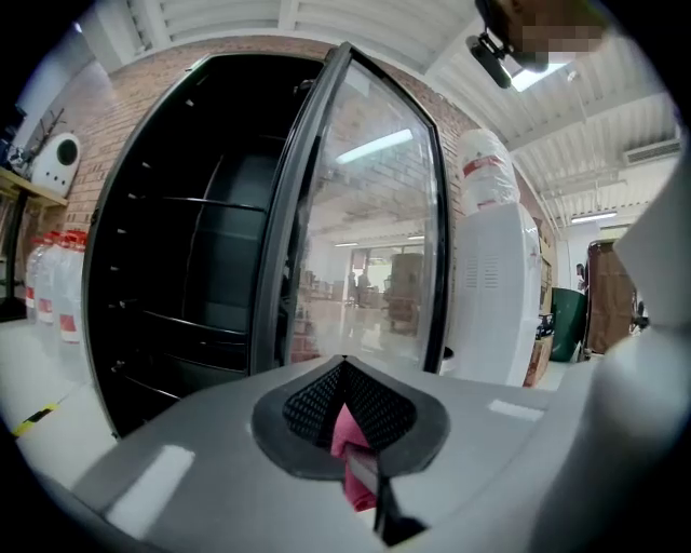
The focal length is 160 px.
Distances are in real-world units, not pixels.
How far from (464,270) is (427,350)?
0.412 m

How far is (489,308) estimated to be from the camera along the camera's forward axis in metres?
0.449

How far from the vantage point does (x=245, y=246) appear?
448 mm

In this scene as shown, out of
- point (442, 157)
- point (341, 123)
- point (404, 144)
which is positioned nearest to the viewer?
point (341, 123)

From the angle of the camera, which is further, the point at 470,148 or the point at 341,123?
the point at 470,148

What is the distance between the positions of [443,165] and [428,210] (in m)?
0.171

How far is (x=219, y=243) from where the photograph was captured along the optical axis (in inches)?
16.61

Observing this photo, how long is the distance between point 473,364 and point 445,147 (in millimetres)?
1301

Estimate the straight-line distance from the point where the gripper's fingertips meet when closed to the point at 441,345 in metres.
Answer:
0.315

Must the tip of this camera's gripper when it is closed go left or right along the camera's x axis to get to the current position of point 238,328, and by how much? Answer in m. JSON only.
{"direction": "left", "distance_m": 0.329}

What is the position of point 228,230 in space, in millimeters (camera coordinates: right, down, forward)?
(-360, -139, 432)

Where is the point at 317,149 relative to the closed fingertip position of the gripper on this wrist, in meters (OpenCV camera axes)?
(-0.036, -0.186, 0.035)

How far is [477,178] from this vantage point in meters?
0.521

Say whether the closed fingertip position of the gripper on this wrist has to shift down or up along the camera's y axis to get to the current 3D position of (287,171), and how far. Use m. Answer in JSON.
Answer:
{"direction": "up", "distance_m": 0.146}

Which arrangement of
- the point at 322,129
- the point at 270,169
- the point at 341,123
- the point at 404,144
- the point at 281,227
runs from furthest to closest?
the point at 270,169 > the point at 404,144 > the point at 341,123 > the point at 322,129 > the point at 281,227

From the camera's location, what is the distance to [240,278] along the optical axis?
441mm

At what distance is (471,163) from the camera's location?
54.0 cm

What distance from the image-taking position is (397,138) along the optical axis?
0.953ft

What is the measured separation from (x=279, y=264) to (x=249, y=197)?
48.3cm

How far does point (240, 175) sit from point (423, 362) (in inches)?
30.25

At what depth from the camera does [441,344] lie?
32.2 cm

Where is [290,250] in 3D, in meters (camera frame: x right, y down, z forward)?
(-0.048, -0.023, 0.141)

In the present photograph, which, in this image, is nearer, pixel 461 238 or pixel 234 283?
pixel 234 283

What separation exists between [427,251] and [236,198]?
22.57 inches

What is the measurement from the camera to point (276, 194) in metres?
0.126

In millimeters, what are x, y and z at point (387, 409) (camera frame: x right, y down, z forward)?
(20, 64, 63)

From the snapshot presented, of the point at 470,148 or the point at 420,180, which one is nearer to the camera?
the point at 420,180
